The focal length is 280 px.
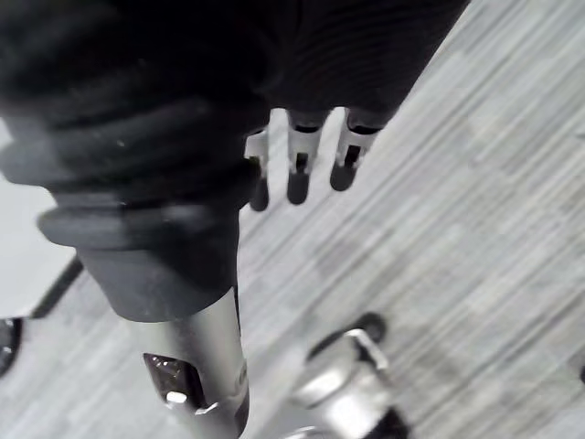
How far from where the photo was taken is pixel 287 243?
1.990 feet

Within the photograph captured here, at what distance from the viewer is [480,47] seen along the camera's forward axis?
22.28 inches

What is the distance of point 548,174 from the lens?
0.499 metres

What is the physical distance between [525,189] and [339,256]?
358 millimetres

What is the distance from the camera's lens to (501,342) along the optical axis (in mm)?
480

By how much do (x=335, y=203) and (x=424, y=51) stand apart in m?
0.530

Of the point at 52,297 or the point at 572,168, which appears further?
the point at 52,297

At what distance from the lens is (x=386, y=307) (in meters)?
0.533

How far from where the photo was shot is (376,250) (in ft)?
1.825

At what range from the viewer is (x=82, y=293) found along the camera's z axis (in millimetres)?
737

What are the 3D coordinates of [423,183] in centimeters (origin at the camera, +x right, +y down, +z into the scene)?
(27.6, -9.2, 55.3)

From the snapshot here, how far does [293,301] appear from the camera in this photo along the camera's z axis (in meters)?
0.580

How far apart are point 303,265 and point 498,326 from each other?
0.364 metres

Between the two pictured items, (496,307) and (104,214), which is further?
(496,307)

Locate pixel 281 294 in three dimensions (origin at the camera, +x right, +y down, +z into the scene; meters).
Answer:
(-0.007, 0.139, 0.589)

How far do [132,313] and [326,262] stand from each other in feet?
1.719

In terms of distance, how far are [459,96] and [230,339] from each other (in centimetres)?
67.7

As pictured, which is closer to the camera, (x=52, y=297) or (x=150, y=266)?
(x=150, y=266)

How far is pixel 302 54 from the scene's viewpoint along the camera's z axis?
0.061 metres

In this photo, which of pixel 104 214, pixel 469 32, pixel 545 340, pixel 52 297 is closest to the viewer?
pixel 104 214

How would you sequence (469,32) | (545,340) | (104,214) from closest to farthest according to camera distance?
(104,214)
(545,340)
(469,32)

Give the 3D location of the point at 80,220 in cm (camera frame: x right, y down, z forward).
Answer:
(-4.2, -0.2, 5.7)

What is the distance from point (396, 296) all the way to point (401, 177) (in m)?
0.238
